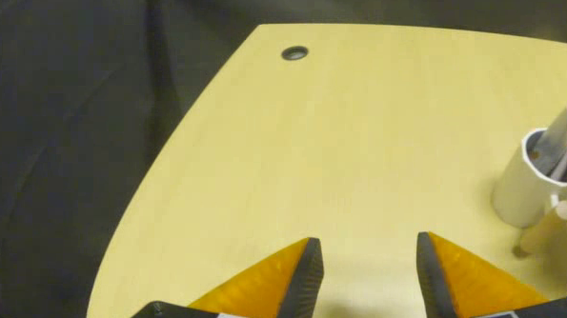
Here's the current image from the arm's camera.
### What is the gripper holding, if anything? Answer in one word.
Nothing

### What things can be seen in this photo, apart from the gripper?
A table, a white mug with items in it, a tan object beside it, and dark fabric

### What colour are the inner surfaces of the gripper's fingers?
Orange and black

### The light wooden desktop near column 349, row 147 is how far from the camera? Use m. Reply in plain English.
Somewhere near 0.405 m.

### How far away does the surface at column 360, row 169 sit from the point where this was shot? Use m. Reply in plain English.
About 0.375 m from the camera.

### Please estimate how far the light wooden desktop near column 349, row 147 lies from the surface at column 396, row 89. Use m. Reply in plain English.
About 0.158 m, straight-line.

